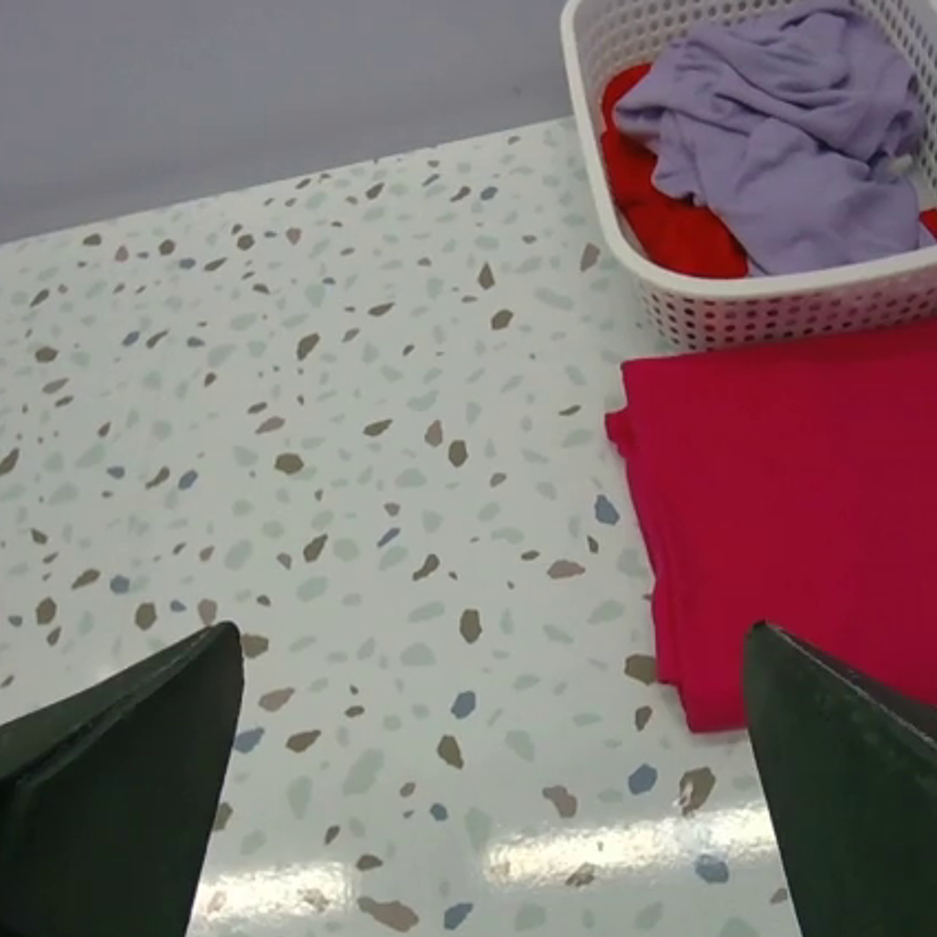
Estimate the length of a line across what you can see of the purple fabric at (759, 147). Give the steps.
True size ≈ 17.0 cm
Edges: (656, 171), (922, 112)
Apparent size = √((922 − 656)² + (171 − 112)²) = 272 px
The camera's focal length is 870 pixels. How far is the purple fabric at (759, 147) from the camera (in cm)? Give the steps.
Depth = focal length × true size ÷ apparent size = 870 × 17.0 ÷ 272 = 54.4 cm
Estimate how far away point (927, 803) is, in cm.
8.6
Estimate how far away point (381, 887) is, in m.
0.419
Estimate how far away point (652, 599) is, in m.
0.451
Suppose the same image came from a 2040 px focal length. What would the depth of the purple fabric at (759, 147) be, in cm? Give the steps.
Depth = focal length × true size ÷ apparent size = 2040 × 17.0 ÷ 272 = 127.5 cm
